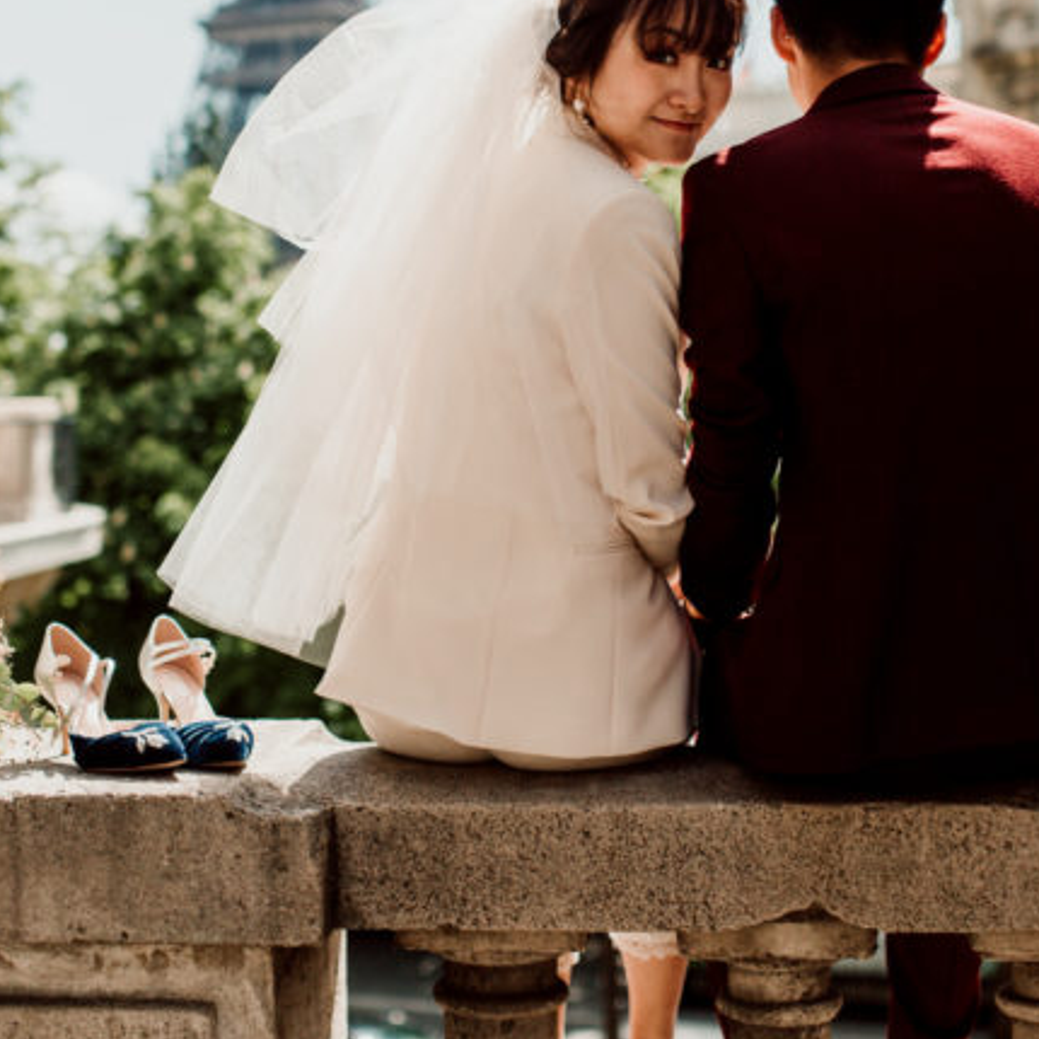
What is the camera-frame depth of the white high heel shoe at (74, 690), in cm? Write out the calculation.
Opposite edges: (69, 627), (62, 743)
True size across the line of sight ≈ 19.8 cm
Size in pixels = sqrt((69 - 62)^2 + (743 - 627)^2) = 116 px
Focal length ≈ 1730 px
Depth = focal length * true size / size in pixels = 1730 * 19.8 / 116 = 295.3 cm
